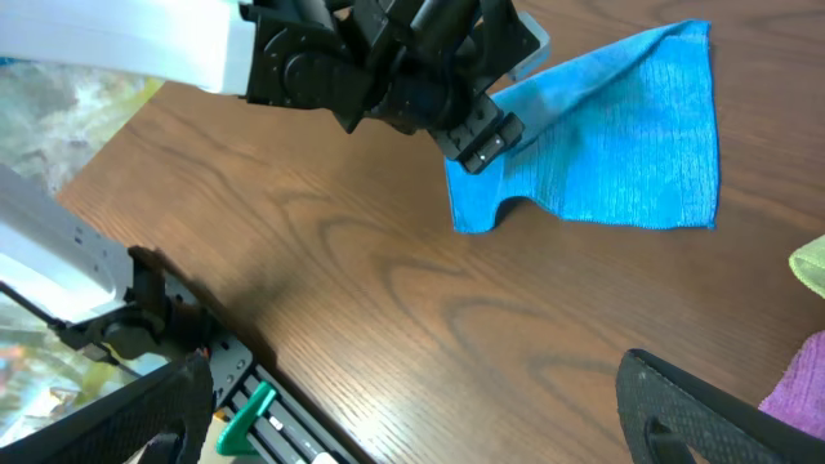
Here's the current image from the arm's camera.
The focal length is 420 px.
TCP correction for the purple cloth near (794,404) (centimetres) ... 28 right, 17 down
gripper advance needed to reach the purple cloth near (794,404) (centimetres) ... 15
